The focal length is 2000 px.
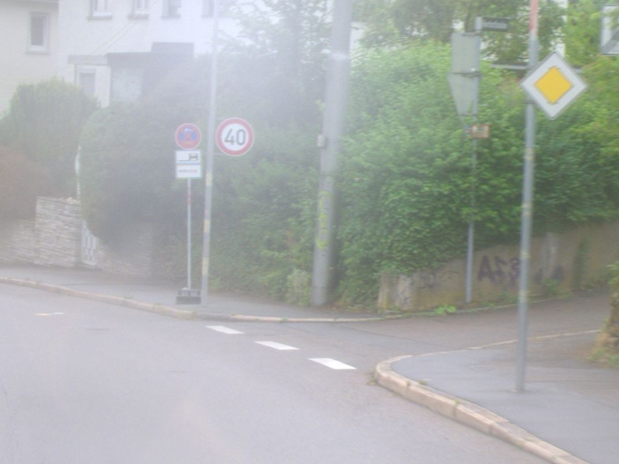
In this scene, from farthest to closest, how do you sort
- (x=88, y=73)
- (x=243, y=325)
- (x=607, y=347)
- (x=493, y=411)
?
(x=88, y=73), (x=243, y=325), (x=607, y=347), (x=493, y=411)

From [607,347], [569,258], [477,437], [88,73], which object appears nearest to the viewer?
[477,437]

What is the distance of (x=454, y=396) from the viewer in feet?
54.0

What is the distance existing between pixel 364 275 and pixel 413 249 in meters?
2.27

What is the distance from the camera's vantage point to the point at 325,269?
108 ft

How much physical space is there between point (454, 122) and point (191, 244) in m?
12.1

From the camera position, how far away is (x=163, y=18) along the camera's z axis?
56.1 meters

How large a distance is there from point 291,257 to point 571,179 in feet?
22.5

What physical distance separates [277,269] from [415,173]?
661 centimetres

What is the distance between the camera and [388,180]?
29704 millimetres

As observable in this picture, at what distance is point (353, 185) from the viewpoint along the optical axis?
31.3 metres

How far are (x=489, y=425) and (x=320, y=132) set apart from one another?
22.1 meters

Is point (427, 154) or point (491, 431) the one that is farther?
point (427, 154)

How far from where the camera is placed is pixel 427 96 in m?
30.3

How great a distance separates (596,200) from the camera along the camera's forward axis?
30.4m

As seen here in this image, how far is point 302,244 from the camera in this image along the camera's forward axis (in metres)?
35.1

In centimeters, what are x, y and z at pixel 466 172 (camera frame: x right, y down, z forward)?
(230, -87, 2938)

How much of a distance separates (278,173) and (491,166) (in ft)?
24.5

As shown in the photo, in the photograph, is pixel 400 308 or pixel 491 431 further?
pixel 400 308

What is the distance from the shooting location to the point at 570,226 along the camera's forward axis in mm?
30147

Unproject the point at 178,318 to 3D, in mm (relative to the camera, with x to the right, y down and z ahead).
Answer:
(-1927, 1276, 29566)

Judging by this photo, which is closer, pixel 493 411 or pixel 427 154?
pixel 493 411

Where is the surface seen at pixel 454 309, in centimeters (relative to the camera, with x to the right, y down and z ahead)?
(209, 112, 2894)
